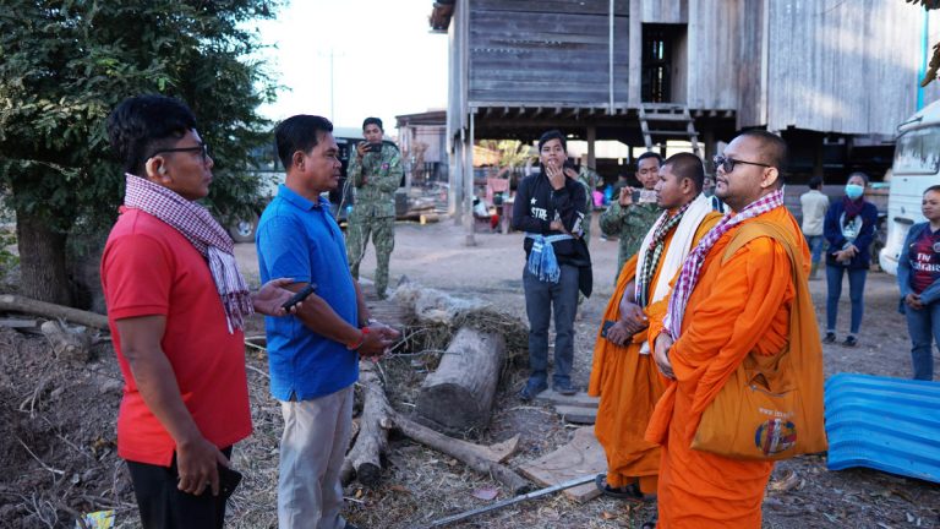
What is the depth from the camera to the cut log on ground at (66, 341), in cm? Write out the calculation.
Edge pixels: (40, 333), (92, 343)
True span across the line of sight ≈ 37.4 cm
Span in the image = √((92 - 40)² + (343 - 333)²) = 53 px
Focal length ≈ 690 px
Depth = focal length · true span / span in the image = 690 · 37.4 / 53 = 486.9 cm
